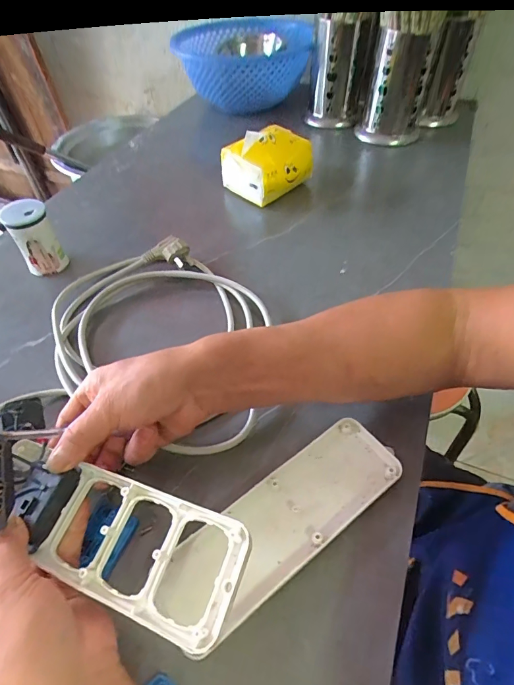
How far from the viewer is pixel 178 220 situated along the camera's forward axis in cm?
66.8

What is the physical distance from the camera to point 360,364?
30.1 cm

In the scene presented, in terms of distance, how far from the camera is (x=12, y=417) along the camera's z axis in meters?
0.32

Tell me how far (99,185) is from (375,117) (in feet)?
1.62

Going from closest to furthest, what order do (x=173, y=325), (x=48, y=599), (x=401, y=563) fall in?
(x=48, y=599)
(x=401, y=563)
(x=173, y=325)

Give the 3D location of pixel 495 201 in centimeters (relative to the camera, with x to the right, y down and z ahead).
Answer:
(66.2, -39.1, 109.7)

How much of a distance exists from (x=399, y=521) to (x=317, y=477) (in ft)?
0.23

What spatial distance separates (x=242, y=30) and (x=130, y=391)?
87.9 centimetres

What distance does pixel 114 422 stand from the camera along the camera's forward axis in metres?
0.28

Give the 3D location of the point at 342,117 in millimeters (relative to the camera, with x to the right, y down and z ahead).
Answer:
(165, -434, 762)

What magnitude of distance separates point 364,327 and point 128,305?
11.03 inches

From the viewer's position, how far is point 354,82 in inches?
28.22

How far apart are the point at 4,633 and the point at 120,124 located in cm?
110.4

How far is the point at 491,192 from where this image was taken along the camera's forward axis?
3.478 ft

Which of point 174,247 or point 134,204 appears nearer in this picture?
point 174,247

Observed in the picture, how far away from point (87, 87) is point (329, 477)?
1.19 meters

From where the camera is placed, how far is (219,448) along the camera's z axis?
34.5 centimetres

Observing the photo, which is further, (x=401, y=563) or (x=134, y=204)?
(x=134, y=204)

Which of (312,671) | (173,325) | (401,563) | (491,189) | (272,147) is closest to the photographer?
(312,671)

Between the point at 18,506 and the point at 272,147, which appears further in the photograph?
the point at 272,147

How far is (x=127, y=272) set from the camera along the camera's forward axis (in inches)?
18.86

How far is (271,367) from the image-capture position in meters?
0.30

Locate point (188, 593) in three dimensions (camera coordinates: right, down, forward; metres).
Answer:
(-0.048, 0.178, 0.279)
